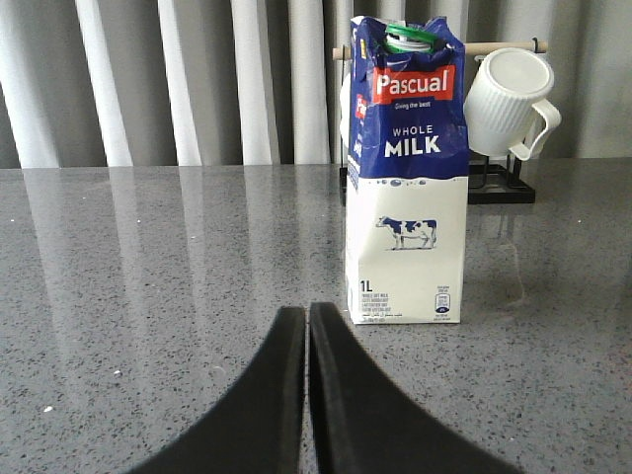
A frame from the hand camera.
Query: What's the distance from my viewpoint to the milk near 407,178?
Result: About 29.2 centimetres from the camera.
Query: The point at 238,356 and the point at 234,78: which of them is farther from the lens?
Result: The point at 234,78, it's more distant.
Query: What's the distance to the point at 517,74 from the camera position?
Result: 50.8 centimetres from the camera.
